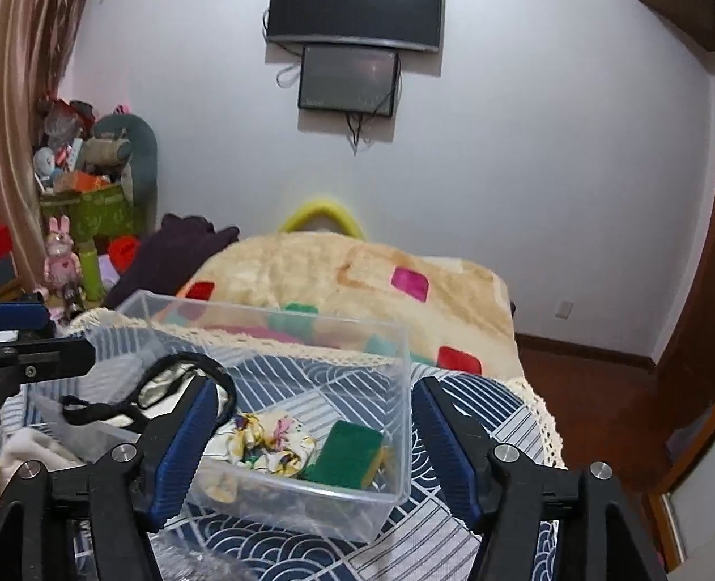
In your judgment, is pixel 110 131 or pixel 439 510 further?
pixel 110 131

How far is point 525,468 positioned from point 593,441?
1570 millimetres

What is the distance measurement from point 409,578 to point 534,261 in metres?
1.615

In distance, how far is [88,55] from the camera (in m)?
1.226

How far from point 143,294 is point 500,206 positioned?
147.2cm

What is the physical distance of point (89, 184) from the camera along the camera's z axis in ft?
3.825

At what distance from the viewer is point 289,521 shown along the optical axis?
174 mm

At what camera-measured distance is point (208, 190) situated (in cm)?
155.4

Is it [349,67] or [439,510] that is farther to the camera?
[349,67]

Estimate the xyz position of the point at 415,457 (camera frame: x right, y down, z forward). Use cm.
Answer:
(4.6, 12.3, 23.9)

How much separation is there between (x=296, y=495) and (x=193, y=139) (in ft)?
5.614

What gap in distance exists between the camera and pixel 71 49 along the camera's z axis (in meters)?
1.150

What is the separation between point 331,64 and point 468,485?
1.483 m

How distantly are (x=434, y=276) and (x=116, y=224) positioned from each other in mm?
1440

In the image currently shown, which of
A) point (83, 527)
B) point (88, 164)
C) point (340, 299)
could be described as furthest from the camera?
point (88, 164)

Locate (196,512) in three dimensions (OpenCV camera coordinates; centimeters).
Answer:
(-10.2, 14.8, 18.1)

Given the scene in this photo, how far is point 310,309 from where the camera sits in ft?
2.073

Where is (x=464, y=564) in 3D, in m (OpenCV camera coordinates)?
(0.072, 0.165, 0.159)

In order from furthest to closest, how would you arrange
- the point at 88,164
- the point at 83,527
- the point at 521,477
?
the point at 88,164, the point at 83,527, the point at 521,477

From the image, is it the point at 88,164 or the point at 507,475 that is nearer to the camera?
the point at 507,475

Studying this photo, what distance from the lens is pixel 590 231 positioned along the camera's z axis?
141.3 centimetres

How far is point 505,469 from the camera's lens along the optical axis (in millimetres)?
68

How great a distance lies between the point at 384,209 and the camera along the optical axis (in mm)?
1513
